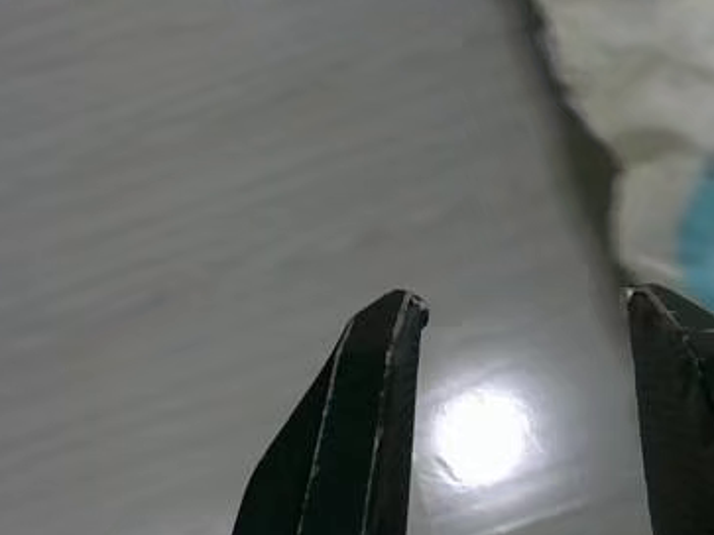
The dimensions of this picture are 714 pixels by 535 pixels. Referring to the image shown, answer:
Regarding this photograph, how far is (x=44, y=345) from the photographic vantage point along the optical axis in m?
0.876

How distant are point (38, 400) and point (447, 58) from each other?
55.4cm

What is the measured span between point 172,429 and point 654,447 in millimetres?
769

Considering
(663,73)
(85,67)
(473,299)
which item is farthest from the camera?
(85,67)

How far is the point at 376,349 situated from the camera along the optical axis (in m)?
0.090

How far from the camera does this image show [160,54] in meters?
0.949

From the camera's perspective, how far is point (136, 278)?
86.4 centimetres

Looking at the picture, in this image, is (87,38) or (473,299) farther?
(87,38)

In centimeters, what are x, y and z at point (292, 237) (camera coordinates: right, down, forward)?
(-6.4, -3.1, 84.1)

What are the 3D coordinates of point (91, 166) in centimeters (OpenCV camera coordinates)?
(-28.3, -11.0, 91.5)

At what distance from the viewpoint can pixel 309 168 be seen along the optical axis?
0.860 m

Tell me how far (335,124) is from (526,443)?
38.4cm

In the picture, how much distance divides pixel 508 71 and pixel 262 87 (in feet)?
0.891

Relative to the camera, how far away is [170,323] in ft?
2.768

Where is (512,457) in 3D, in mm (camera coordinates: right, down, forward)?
(147, 179, 754)

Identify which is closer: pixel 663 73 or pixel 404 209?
pixel 663 73

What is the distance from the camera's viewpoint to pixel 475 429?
30.39 inches

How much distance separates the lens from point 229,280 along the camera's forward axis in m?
0.841

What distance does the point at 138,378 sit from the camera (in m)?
0.839

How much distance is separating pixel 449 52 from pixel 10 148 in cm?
49.9

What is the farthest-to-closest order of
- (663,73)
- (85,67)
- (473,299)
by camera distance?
(85,67) → (473,299) → (663,73)

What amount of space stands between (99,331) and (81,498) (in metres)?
0.163

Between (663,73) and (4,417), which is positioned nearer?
(663,73)
